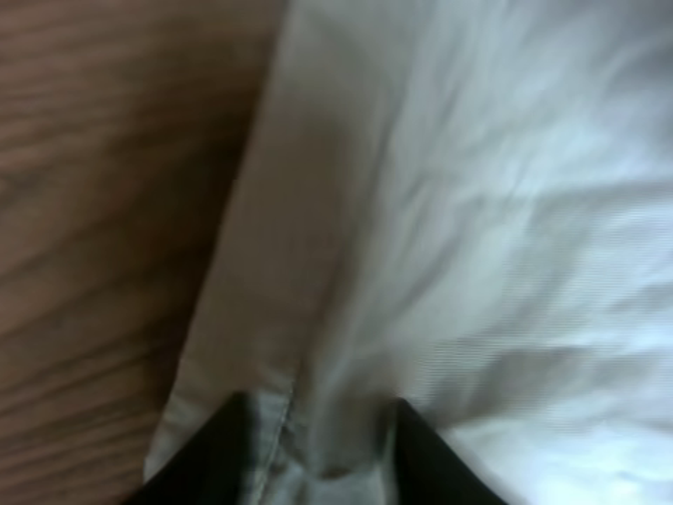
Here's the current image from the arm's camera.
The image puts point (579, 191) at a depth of 116 mm.
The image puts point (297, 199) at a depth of 110 mm.
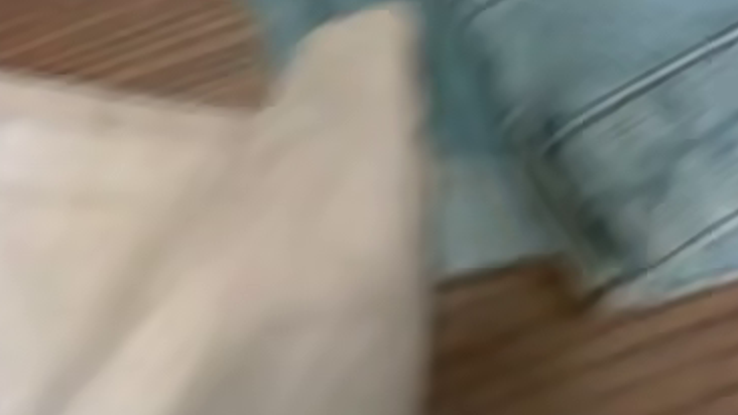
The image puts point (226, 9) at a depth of 228 mm.
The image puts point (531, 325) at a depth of 211 mm.
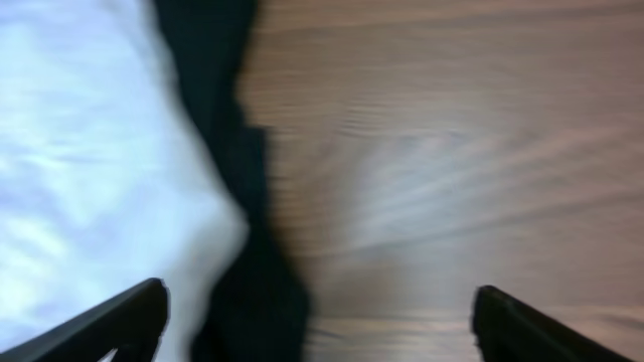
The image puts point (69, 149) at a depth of 217 mm.
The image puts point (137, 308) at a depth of 80 mm.
